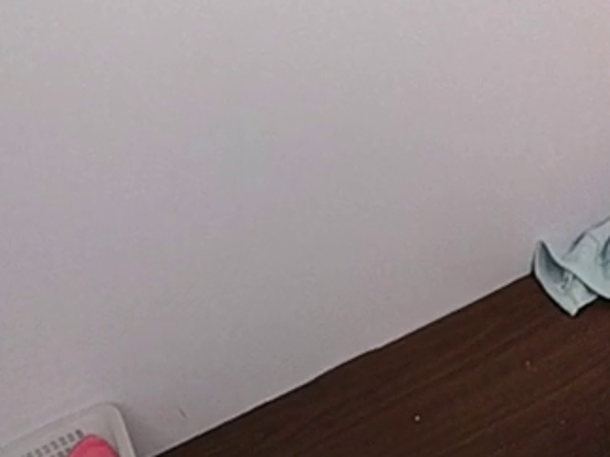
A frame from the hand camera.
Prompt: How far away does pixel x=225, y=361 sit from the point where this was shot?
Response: 702 millimetres from the camera.

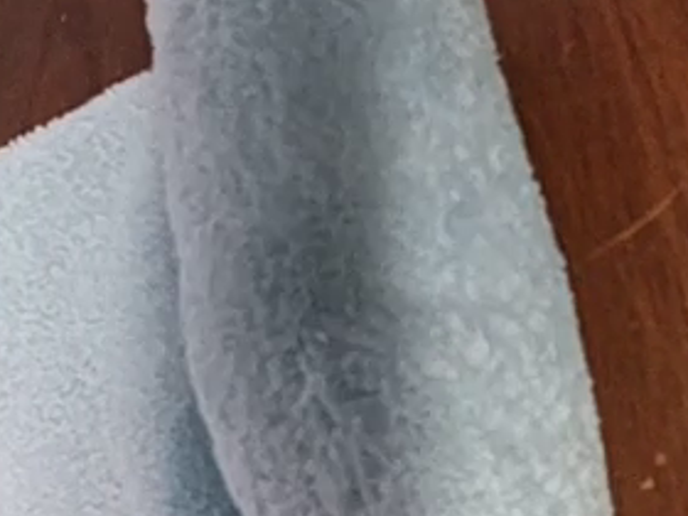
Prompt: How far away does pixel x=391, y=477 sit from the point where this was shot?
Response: 86 millimetres from the camera.

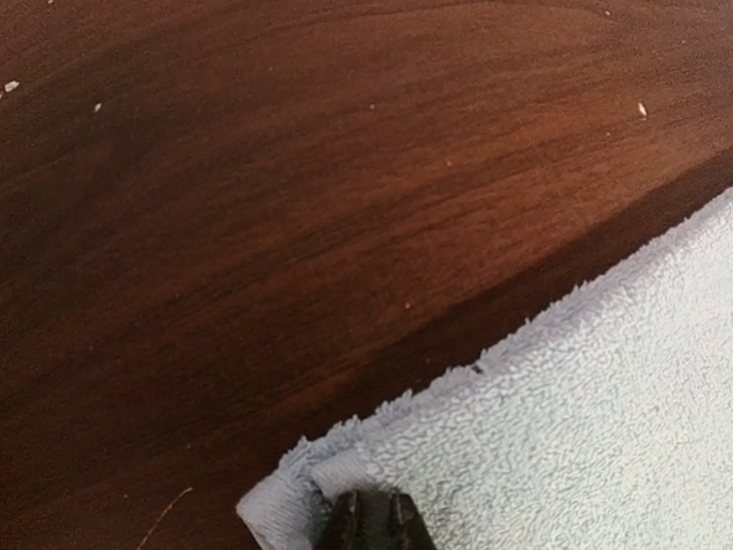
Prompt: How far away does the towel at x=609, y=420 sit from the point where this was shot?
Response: 91 millimetres from the camera.

